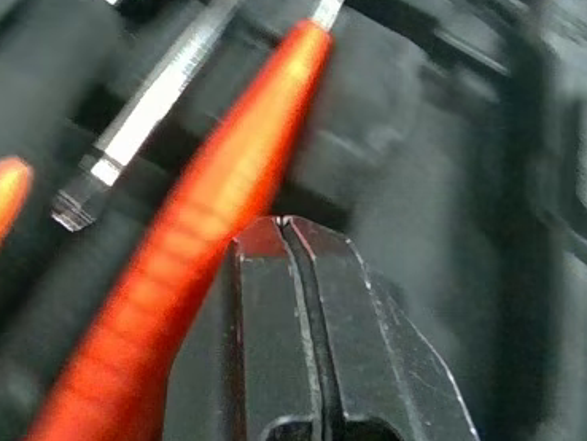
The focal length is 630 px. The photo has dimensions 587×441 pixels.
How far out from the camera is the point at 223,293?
0.079 metres

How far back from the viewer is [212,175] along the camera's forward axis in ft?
0.352

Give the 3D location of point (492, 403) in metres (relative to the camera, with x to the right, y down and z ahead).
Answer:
(0.036, 0.033, 0.119)

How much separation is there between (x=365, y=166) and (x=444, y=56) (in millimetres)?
59

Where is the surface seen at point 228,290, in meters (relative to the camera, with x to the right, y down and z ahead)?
(-0.008, 0.009, 0.079)

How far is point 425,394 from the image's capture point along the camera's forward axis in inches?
2.53

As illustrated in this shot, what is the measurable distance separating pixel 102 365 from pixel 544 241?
0.296 ft

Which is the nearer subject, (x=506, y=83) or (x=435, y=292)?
(x=435, y=292)

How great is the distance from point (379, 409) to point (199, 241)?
5.0 centimetres

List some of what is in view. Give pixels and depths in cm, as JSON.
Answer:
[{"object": "slim all-orange screwdriver", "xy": [183, 284], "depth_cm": 9.7}]

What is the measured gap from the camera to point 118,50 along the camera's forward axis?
115mm

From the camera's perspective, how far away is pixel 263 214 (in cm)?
11.6

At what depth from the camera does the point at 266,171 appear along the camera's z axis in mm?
114

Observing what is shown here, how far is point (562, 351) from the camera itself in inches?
4.49

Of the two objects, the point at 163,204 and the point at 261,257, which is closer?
the point at 261,257

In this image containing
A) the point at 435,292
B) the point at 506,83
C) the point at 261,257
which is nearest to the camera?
the point at 261,257

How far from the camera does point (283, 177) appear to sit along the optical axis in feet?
0.392
